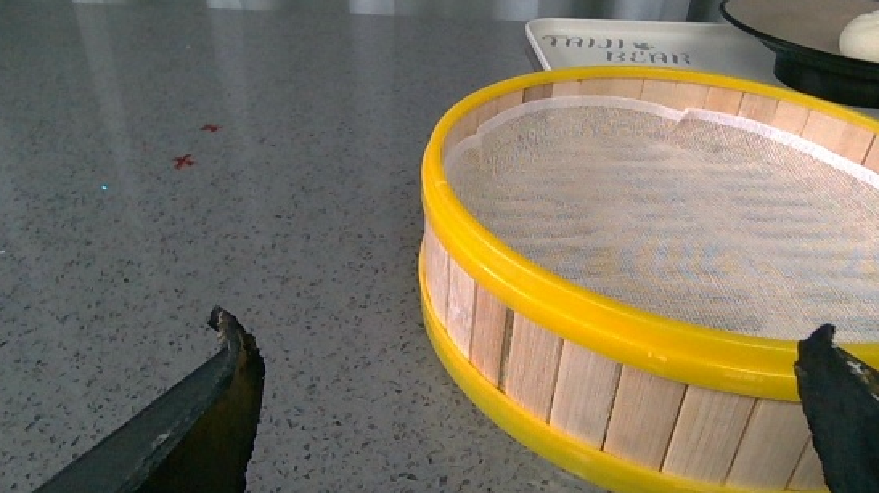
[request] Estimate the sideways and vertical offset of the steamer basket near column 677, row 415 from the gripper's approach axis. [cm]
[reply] right by 5.0 and down by 6.5
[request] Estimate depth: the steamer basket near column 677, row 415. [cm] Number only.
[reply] 17.7
